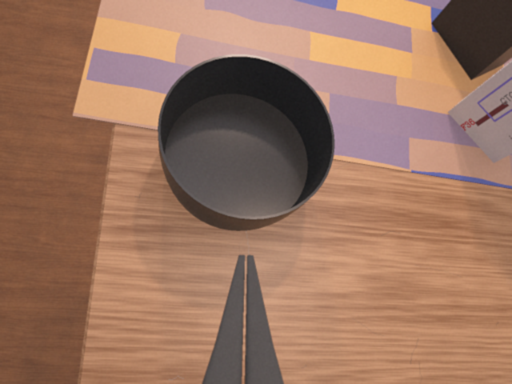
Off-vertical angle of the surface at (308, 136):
7 deg
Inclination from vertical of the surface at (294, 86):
1 deg
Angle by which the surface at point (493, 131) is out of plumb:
0 deg
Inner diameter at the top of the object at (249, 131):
0.105 metres
